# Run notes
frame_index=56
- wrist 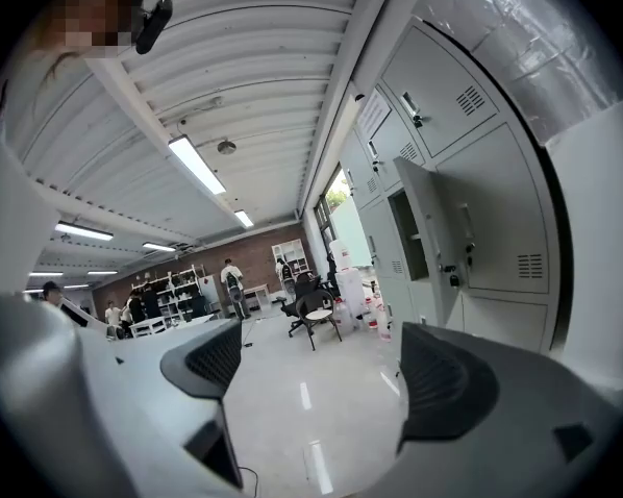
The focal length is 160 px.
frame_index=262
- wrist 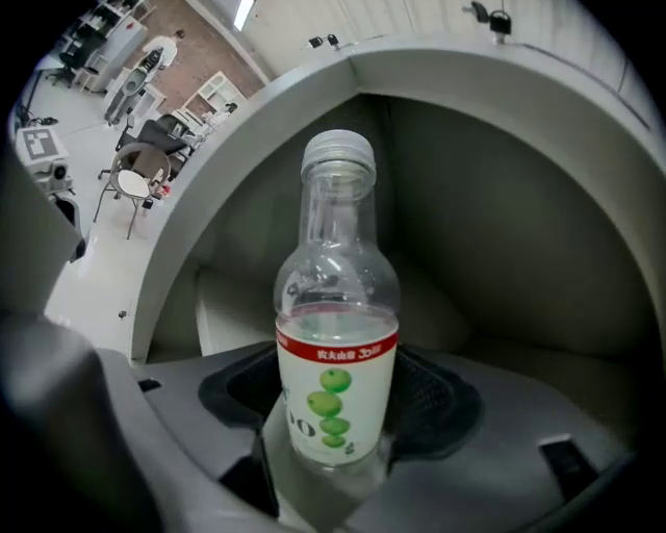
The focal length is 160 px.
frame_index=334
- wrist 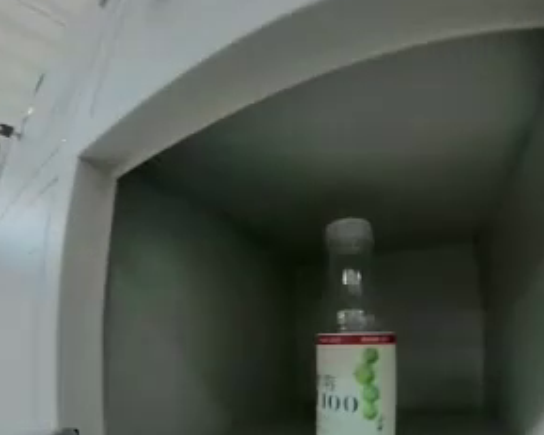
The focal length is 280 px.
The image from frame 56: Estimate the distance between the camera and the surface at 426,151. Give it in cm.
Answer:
About 40 cm.
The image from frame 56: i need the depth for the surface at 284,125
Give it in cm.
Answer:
About 170 cm.
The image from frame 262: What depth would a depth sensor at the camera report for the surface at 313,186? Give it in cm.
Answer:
About 7 cm.
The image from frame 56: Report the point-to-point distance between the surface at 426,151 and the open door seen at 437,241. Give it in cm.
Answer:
About 34 cm.
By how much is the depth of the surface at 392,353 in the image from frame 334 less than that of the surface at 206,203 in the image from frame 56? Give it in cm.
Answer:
273 cm.
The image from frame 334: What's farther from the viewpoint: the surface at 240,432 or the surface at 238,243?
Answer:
The surface at 238,243.
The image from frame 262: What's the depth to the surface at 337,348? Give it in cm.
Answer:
About 5 cm.
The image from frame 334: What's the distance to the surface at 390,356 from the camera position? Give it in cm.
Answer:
About 18 cm.
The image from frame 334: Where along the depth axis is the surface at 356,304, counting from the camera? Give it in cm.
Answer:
About 20 cm.
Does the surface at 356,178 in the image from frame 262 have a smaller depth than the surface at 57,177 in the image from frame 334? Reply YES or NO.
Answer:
YES.
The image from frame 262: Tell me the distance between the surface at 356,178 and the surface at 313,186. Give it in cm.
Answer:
About 2 cm.
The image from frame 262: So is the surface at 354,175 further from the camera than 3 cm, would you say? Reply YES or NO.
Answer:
YES.
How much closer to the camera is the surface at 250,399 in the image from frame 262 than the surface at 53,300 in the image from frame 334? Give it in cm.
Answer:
7 cm.
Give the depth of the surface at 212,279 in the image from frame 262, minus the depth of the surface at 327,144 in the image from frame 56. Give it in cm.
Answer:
-183 cm.
